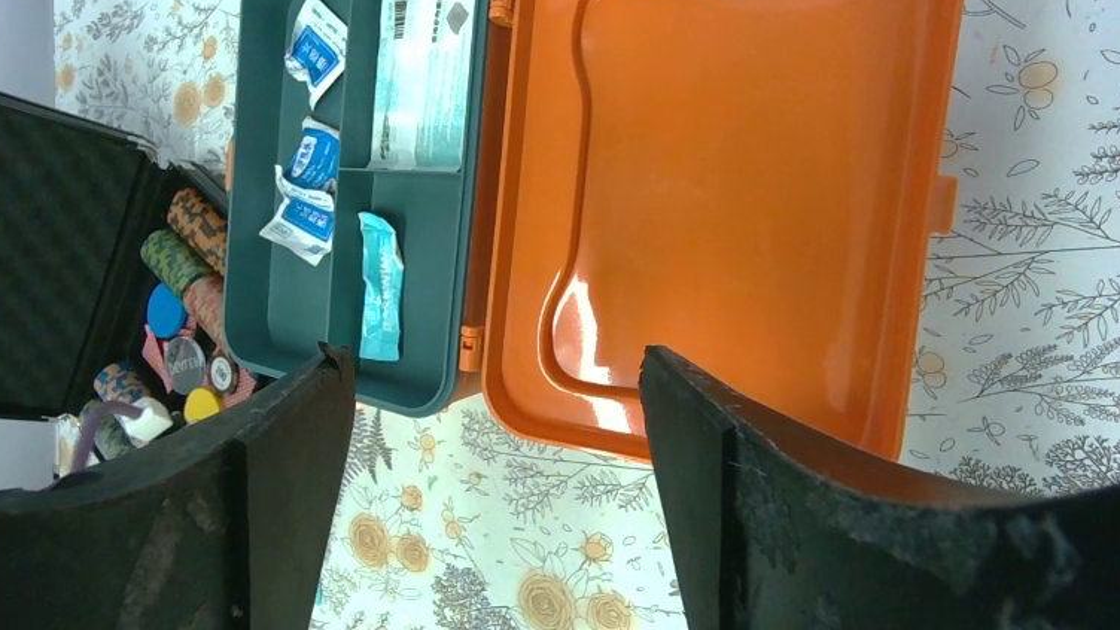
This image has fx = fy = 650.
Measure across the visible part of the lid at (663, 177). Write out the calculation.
Real size ≈ 16.1 cm
Edges: (503, 167), (952, 196)
Size in pixels = √((952 - 503)² + (196 - 167)²) = 450 px
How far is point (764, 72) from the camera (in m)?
0.253
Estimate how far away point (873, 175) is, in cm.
24.0
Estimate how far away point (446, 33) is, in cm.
29.3
